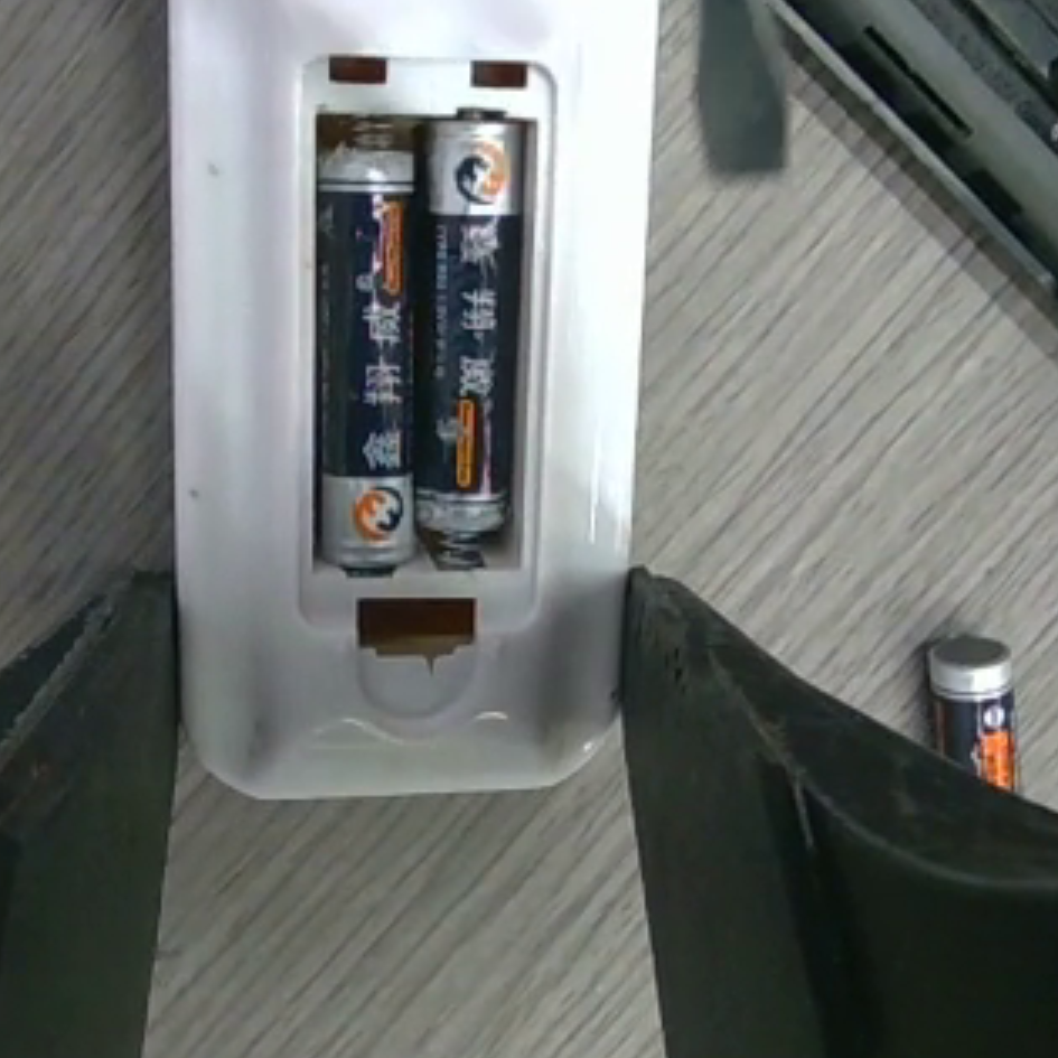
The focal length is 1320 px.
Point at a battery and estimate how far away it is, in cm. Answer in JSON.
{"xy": [367, 176], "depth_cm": 12.7}
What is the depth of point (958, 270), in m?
0.159
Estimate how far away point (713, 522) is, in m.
0.161
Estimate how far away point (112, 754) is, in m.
0.112
